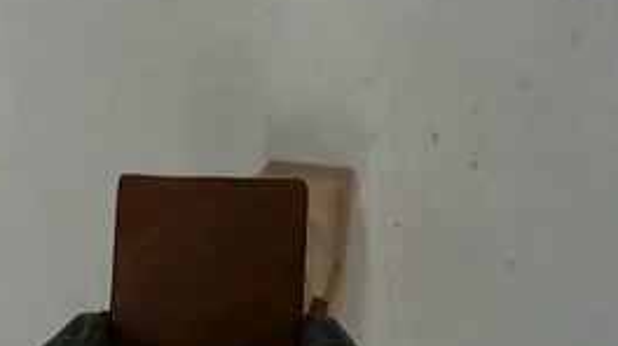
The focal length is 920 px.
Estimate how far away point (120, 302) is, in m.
0.151
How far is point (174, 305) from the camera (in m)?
0.150
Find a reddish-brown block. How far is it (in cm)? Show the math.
Pixel: (211, 248)
Edge pixels: (113, 270), (303, 274)
Size in pixels = √((303 − 113)² + (274 − 270)²) = 190 px
Physical size ≈ 3.1 cm
Depth = focal length × physical size / size in pixels = 920 × 3.1 / 190 = 15.0 cm
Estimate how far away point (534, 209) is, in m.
0.306
